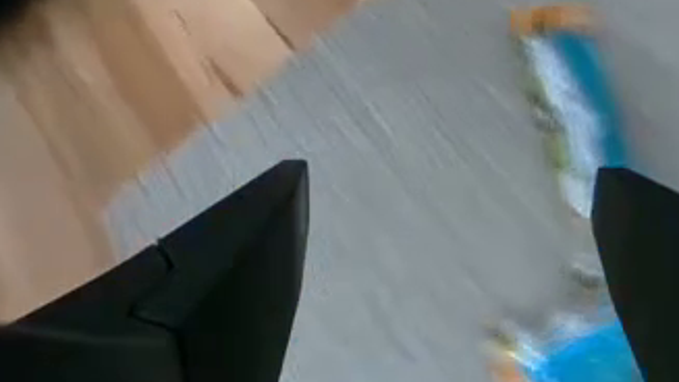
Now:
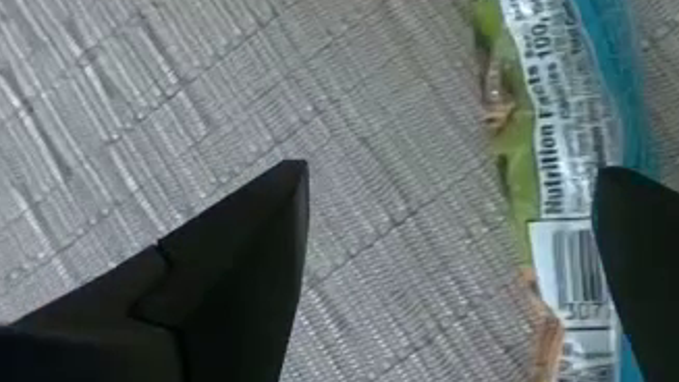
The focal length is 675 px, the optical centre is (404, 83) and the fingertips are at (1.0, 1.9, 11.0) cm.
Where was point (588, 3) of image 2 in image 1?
[589, 80]
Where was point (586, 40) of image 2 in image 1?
[590, 96]
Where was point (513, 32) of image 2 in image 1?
[552, 94]
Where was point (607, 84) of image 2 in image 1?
[602, 115]
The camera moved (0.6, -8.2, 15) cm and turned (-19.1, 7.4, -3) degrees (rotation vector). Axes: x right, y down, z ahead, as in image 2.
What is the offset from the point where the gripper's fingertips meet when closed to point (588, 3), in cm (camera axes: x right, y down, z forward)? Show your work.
Same point in image 1: (589, 80)
Lens distortion: small
Corrected for the turn = (589, 80) rotated by (19.1, -7.4, 3) degrees = (511, -143)
Parallax in y = -143 - 3 = -146 px
Pixels from centre = -143 - 83 = -226 px
Depth = (focal length * move down - pixels from centre * move ahead) / parallax = (675 * (-8.2) - (-226) * 15) / (-146) = (-5535 - (-3390)) / (-146) = -2145 / (-146) = 14.7 cm
Right of the camera = (x - centre x) * depth / focal length = (588 - 404) * 14.7 / 675 = 4.0 cm
Down from the camera = (y - centre y) * depth / focal length = (3 - 83) * 14.7 / 675 = -1.7 cm
From the fingertips = (right, down, depth) - fingertips = (4.0, -1.7, 14.7) - (1.0, 1.9, 11.0) = (3.0, -3.6, 3.7) cm
If I closed now, would that point be between the fingertips? no
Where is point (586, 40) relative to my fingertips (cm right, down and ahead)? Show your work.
Same point in image 1: (590, 96)
Lens distortion: small
Corrected for the turn = (590, 96) rotated by (19.1, -7.4, 3) degrees = (510, -126)
Parallax in y = -126 - 40 = -166 px
Pixels from centre = -126 - 83 = -209 px
Depth = (focal length * move down - pixels from centre * move ahead) / parallax = (675 * (-8.2) - (-209) * 15) / (-166) = (-5535 - (-3135)) / (-166) = -2400 / (-166) = 14.5 cm
Right of the camera = (x - centre x) * depth / focal length = (586 - 404) * 14.5 / 675 = 3.9 cm
Down from the camera = (y - centre y) * depth / focal length = (40 - 83) * 14.5 / 675 = -0.9 cm
From the fingertips = (right, down, depth) - fingertips = (3.9, -0.9, 14.5) - (1.0, 1.9, 11.0) = (2.9, -2.8, 3.5) cm
If I closed now, would that point be between the fingertips? no
